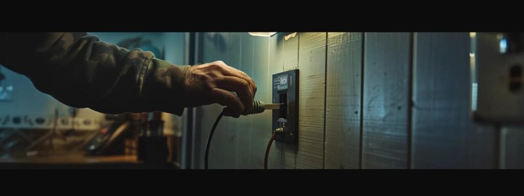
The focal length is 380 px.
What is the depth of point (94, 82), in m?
0.626
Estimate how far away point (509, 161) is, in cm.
41.4
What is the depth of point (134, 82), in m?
0.627
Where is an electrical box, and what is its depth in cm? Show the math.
Position in the image: (288, 105)
Opposite edges: (285, 71), (286, 142)
Size in pixels = sqrt((286 - 285)**2 + (142 - 71)**2) = 71 px
True size ~ 12.0 cm
Depth = focal length * true size / size in pixels = 380 * 12.0 / 71 = 64.2 cm
